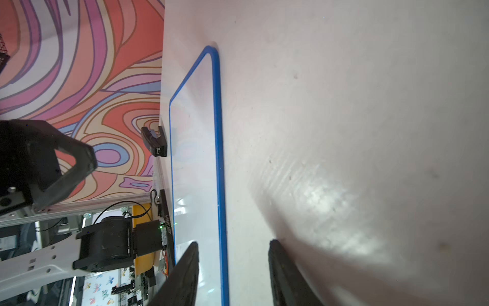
[request] Where's the blue-framed whiteboard seen at <194, 112> relative to you, gripper frame, all three ways?
[reply] 53 mm left / 36 mm up / 146 mm forward.
